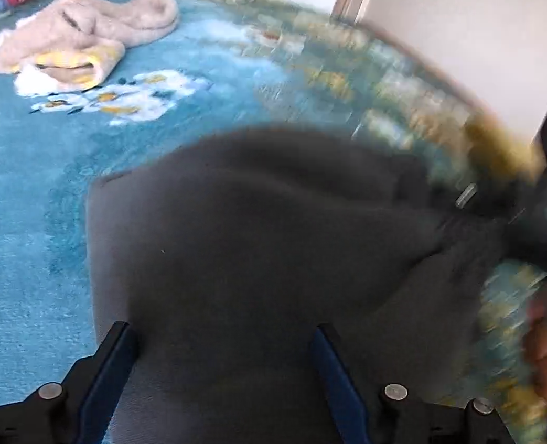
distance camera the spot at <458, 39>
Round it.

It's roughly 198 centimeters from the lens.

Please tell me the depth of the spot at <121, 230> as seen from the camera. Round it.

I'd say 13 centimeters.

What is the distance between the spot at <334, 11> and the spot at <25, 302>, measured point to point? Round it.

Best guess: 209 centimeters.

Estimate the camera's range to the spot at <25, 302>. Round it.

Close to 15 centimeters.

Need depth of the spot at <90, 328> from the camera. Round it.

The camera is 15 centimeters from the spot at <90, 328>.

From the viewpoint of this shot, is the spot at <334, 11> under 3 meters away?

yes

